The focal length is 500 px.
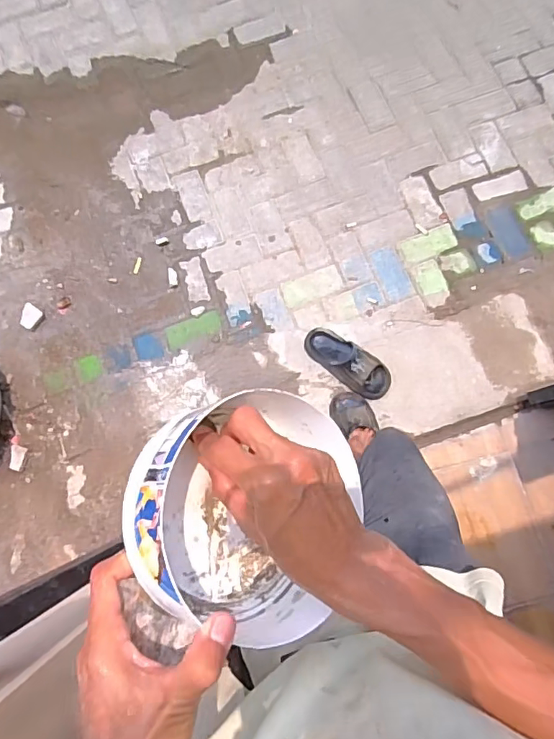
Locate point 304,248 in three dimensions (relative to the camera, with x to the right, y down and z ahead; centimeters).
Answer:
(9.7, -42.6, 177.0)

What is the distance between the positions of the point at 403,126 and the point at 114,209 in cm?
110.1

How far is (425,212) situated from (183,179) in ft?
2.899

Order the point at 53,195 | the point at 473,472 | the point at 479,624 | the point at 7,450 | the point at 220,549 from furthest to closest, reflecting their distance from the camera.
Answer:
the point at 53,195 → the point at 7,450 → the point at 473,472 → the point at 220,549 → the point at 479,624

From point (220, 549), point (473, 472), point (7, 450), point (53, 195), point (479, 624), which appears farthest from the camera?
point (53, 195)

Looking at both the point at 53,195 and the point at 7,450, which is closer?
the point at 7,450

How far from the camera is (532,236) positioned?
175.0 cm

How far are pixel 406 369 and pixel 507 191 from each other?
2.519 feet

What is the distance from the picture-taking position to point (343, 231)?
1.793 metres

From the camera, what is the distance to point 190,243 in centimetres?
179.1

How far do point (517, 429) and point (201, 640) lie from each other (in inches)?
56.41

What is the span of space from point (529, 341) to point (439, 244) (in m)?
0.443

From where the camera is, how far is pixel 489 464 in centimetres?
148.1

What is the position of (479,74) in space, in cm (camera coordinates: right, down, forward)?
(76.0, -110.6, 189.0)

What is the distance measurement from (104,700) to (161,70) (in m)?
2.152

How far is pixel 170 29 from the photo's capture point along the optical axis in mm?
1956

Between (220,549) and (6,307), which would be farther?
(6,307)

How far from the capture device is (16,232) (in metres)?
1.827

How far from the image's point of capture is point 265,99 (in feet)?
6.233

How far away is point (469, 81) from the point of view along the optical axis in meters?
1.888

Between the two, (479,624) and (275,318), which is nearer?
(479,624)

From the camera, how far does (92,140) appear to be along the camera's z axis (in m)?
1.881

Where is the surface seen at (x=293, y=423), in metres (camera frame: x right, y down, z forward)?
(0.015, 0.048, 0.443)
